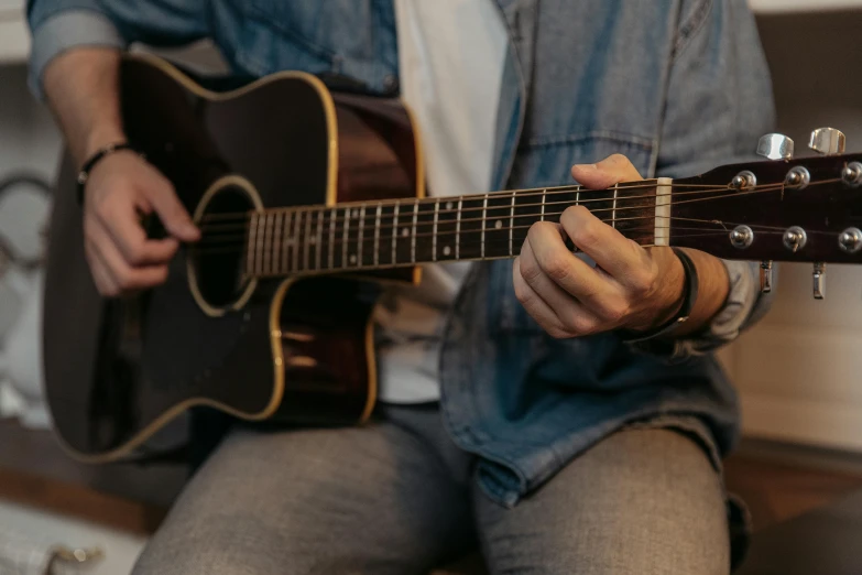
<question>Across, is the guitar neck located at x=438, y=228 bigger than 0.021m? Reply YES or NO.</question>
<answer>YES</answer>
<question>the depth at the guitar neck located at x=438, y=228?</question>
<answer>1.027m</answer>
